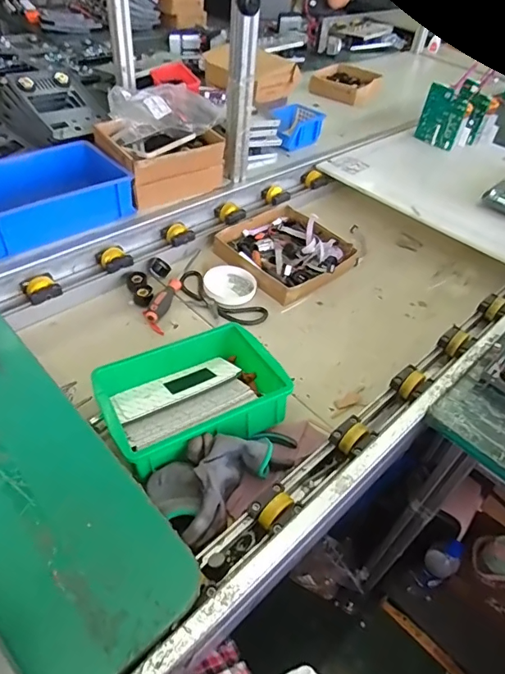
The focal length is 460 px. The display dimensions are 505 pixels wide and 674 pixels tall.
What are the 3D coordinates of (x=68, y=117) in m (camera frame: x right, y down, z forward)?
(-0.408, -0.486, 1.022)

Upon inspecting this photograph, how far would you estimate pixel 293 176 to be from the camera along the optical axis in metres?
1.159

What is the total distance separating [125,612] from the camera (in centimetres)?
43.2

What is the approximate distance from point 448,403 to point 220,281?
0.472 metres

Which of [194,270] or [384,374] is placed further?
[194,270]

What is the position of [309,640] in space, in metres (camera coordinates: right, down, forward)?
(0.138, 0.734, 1.114)

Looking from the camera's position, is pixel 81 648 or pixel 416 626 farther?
pixel 416 626

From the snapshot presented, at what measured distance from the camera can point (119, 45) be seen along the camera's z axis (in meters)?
1.138

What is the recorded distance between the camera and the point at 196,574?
18.41 inches

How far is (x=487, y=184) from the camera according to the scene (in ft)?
3.844

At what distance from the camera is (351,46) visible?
1929 millimetres

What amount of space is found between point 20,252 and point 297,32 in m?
1.625

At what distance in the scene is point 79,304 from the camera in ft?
2.730

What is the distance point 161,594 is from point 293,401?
1.165 ft

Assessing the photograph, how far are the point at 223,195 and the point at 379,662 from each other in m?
1.138

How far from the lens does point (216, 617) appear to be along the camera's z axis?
0.440 m

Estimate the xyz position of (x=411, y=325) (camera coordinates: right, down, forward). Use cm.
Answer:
(30.7, -2.1, 88.6)

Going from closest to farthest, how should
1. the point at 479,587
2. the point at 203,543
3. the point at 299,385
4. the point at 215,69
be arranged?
the point at 203,543 → the point at 299,385 → the point at 479,587 → the point at 215,69

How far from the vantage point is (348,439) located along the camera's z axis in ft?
2.057

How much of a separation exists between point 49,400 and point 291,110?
103.1 centimetres

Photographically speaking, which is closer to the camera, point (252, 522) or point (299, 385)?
point (252, 522)

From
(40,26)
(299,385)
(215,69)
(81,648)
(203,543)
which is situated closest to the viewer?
(81,648)

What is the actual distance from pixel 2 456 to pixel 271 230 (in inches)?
27.99
